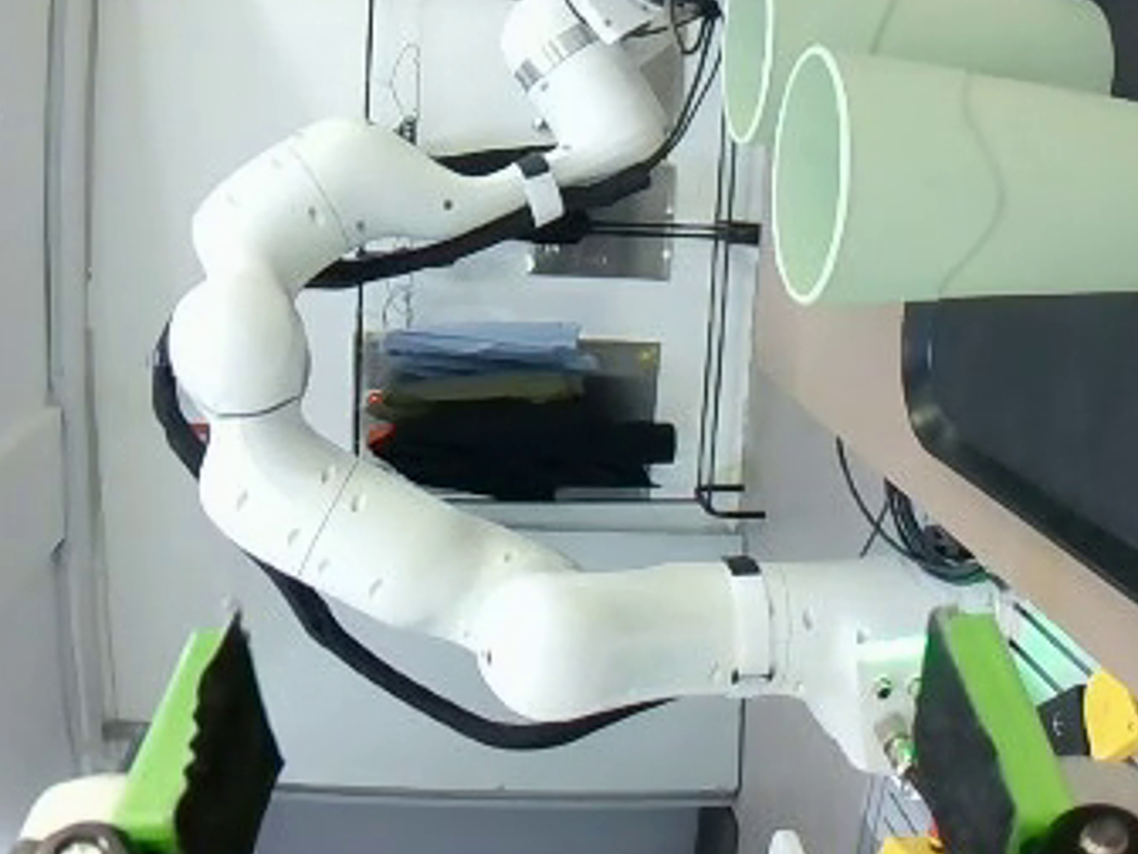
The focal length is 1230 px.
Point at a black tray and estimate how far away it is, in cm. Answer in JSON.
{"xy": [1105, 418], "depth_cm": 48.8}
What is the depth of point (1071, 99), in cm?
39.6
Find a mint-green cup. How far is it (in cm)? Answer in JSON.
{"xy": [922, 181], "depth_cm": 36.8}
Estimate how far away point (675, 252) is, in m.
4.015
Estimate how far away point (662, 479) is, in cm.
395.5
